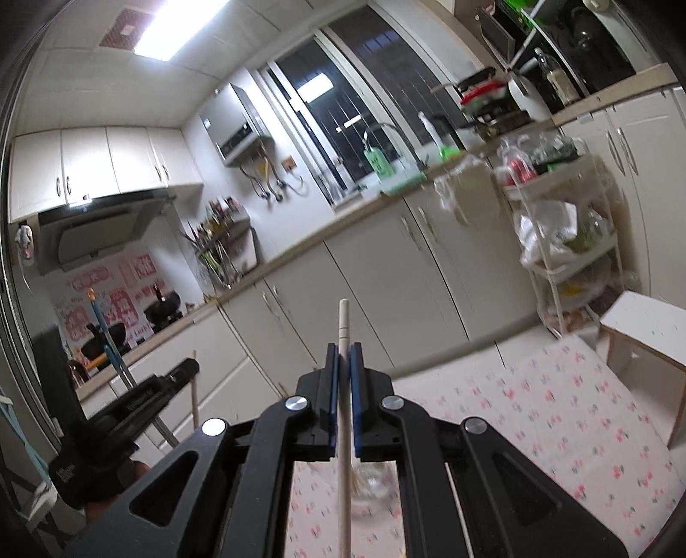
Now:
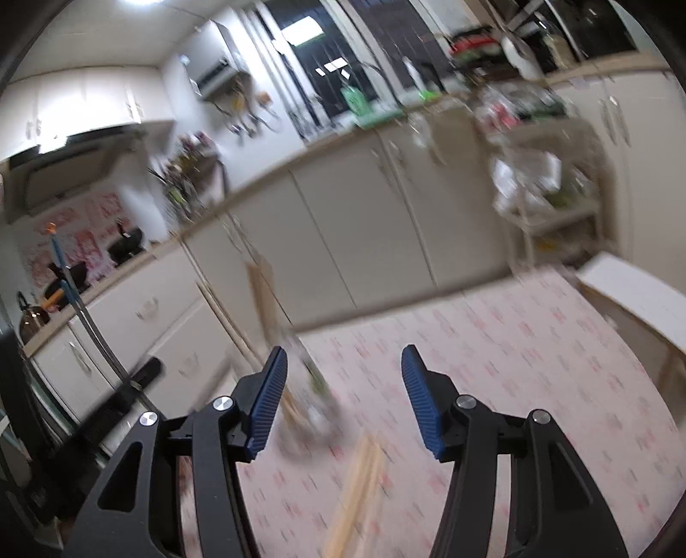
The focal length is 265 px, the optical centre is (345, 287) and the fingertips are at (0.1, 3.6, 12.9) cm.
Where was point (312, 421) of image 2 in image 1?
[371, 490]
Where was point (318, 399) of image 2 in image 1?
[374, 470]
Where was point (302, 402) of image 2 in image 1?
[362, 474]
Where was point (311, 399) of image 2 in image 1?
[369, 471]
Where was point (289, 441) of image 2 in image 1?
[353, 507]
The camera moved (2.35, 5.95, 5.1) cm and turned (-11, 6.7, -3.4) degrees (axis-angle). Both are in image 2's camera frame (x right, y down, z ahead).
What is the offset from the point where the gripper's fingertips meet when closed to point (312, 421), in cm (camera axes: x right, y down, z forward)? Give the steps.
Same point in image 1: (371, 490)
Lens distortion: too large to triangulate
Estimated depth ≈ 27.3 cm
Right of the camera ≈ -3.7 cm
Down from the camera ≈ 15.3 cm
Offset = (right, down, depth) - fingertips = (-3.7, 15.3, 27.3) - (0.1, 3.6, 12.9) = (-3.8, 11.7, 14.4) cm
Between the fingers? no
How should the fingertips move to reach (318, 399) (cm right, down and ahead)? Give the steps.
Same point in image 1: (374, 470)
Lens distortion: too large to triangulate
Estimated depth ≈ 26.5 cm
Right of the camera ≈ -2.9 cm
Down from the camera ≈ 12.0 cm
Offset = (right, down, depth) - fingertips = (-2.9, 12.0, 26.5) - (0.1, 3.6, 12.9) = (-3.0, 8.4, 13.6) cm
Between the fingers? no
